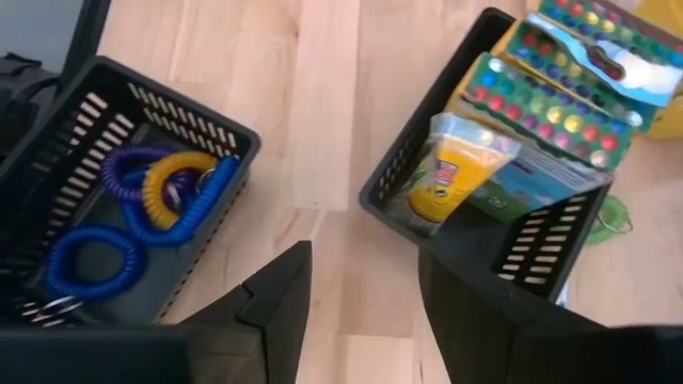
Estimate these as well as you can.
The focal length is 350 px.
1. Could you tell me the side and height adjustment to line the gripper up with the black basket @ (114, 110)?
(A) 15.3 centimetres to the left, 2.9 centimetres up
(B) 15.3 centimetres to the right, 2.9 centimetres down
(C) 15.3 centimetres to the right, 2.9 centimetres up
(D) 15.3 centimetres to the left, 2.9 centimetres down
(A) 15.3 centimetres to the left, 2.9 centimetres up
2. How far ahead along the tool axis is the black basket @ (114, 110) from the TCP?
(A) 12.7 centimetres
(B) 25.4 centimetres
(A) 12.7 centimetres
